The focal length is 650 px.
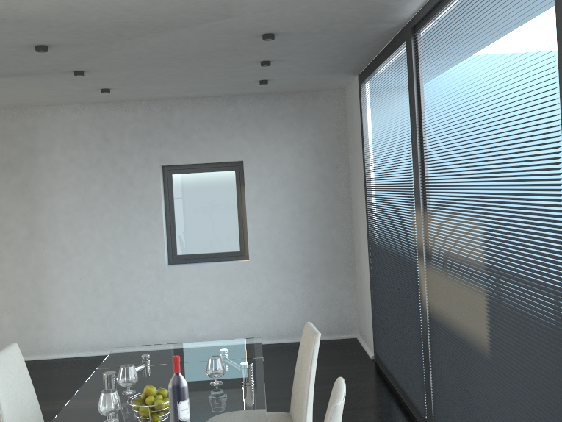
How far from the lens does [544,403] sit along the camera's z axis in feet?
8.18

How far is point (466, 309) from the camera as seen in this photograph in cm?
334

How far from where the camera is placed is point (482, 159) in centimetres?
307

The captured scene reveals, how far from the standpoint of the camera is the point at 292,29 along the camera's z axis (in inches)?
164

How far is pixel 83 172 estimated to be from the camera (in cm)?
696

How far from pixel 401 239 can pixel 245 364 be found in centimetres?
171

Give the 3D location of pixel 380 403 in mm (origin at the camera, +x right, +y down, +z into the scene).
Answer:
(763, 1466, 5007)

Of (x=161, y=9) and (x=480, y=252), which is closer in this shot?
(x=480, y=252)

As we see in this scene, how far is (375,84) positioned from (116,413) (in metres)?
3.60

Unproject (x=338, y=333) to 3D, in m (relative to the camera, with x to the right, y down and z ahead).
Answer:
(0.63, 1.33, 7.15)

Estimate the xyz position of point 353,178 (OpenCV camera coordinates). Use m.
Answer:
(0.76, -0.34, 6.81)

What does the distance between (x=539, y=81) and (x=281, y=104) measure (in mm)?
4756

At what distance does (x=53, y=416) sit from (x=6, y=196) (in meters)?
2.76

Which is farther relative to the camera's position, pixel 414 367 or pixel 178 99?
pixel 178 99

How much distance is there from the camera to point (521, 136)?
2.61 m

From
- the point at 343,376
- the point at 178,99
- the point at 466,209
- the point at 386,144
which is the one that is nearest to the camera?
the point at 466,209

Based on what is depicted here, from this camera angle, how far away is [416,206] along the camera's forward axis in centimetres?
425

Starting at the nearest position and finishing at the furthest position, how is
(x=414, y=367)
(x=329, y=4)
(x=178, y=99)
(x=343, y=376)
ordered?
(x=329, y=4), (x=414, y=367), (x=343, y=376), (x=178, y=99)

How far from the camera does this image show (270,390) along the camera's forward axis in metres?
5.47

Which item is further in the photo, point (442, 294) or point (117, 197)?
point (117, 197)

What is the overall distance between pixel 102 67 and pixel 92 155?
2.11 meters

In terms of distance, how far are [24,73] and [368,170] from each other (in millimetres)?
3051

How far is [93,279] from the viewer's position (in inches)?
276
